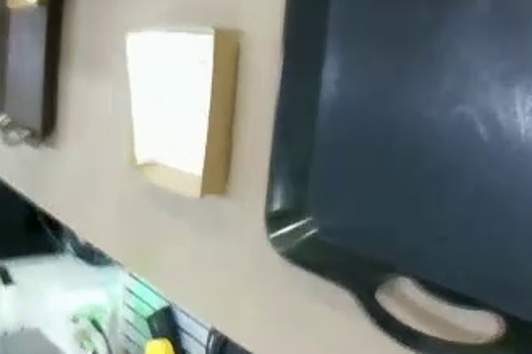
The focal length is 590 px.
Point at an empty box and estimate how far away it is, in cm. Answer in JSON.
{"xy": [180, 107], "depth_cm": 51.6}
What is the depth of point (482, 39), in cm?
30.1
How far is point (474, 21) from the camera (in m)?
0.303
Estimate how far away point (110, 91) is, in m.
0.657
